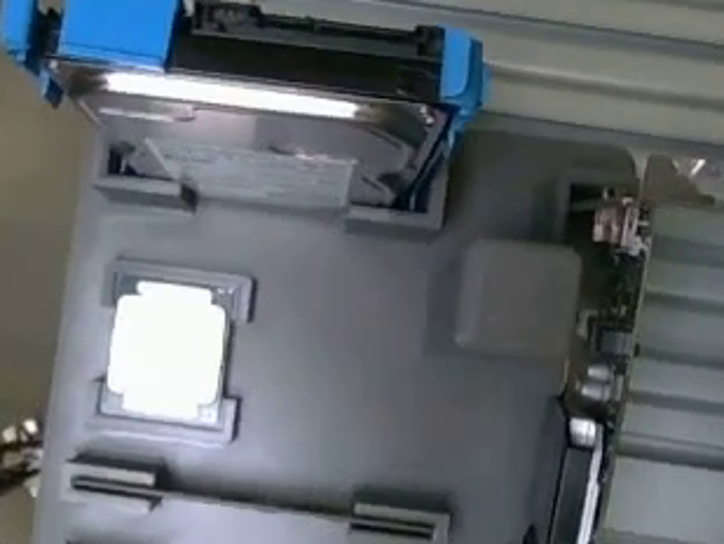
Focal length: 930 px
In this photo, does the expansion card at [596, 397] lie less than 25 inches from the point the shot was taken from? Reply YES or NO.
YES.
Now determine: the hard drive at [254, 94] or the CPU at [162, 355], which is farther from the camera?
Probably the CPU.
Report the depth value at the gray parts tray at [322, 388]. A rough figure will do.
14 inches from the camera.
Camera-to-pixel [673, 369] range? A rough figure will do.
Roughly 15 inches from the viewpoint.
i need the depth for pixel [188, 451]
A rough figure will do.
14 inches, roughly.
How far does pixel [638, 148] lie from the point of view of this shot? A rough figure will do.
Close to 15 inches.
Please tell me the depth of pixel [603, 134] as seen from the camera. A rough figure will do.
It's roughly 15 inches from the lens.
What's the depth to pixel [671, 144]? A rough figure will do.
It's about 15 inches away.
